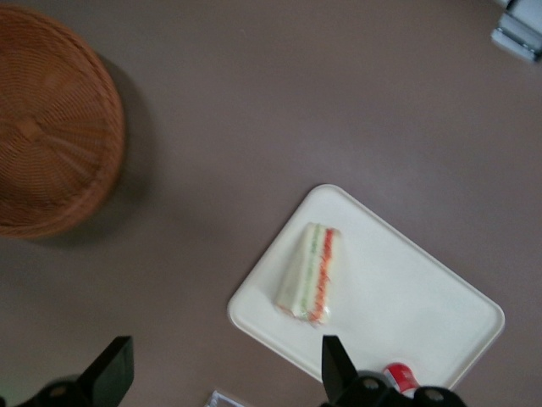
<question>Do you think the point at (117, 382) or the point at (119, 315) is closer to the camera?</question>
<answer>point at (117, 382)</answer>
<question>Depth of the point at (41, 203) from the viewer (cm)? Number only.</question>
<answer>46.7</answer>
<question>Estimate depth: the point at (26, 209). Measure in cm. Number only.</question>
<answer>46.0</answer>
<question>Using depth, how far is the point at (119, 315) from the point at (481, 275) (cm)? Number only.</question>
<answer>56.8</answer>
<question>Between the point at (117, 382) and the point at (329, 343), what's the distance (cm)? Number only.</question>
<answer>8.4</answer>
